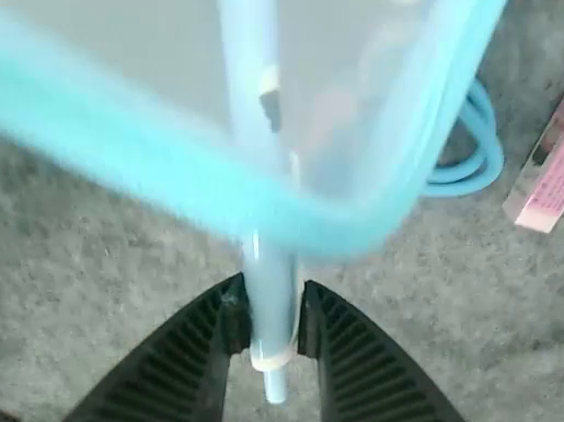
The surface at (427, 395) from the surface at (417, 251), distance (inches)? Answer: Approx. 5.1 inches.
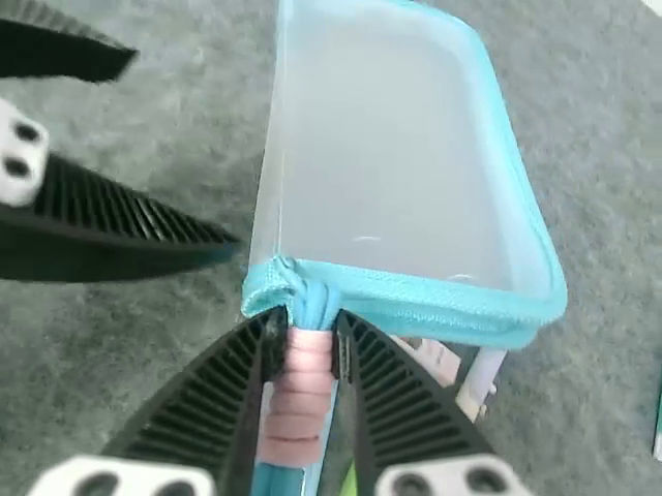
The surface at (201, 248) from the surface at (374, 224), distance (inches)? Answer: Approx. 4.9 inches.
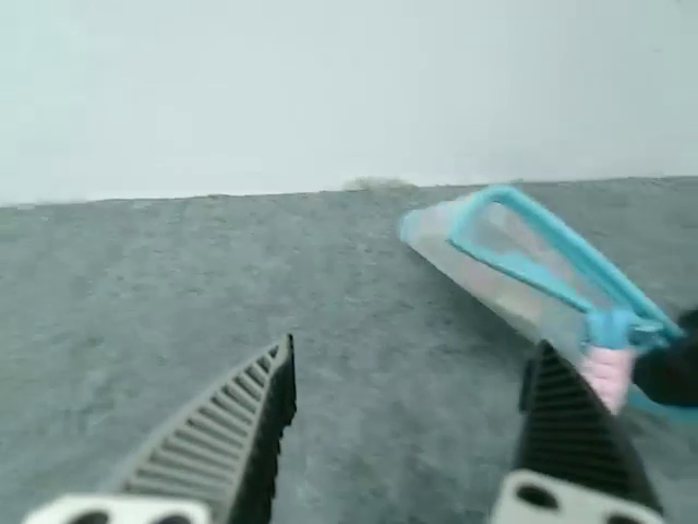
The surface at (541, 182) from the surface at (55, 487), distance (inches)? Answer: Approx. 17.9 inches.
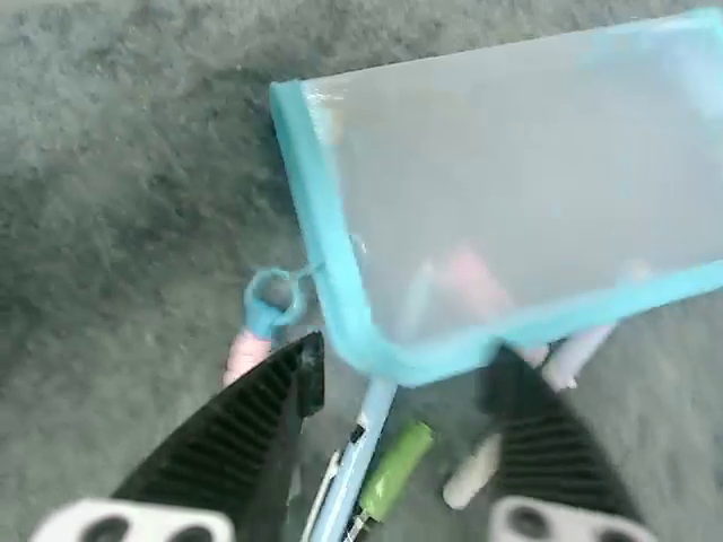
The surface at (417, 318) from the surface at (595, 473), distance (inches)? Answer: Approx. 5.3 inches.
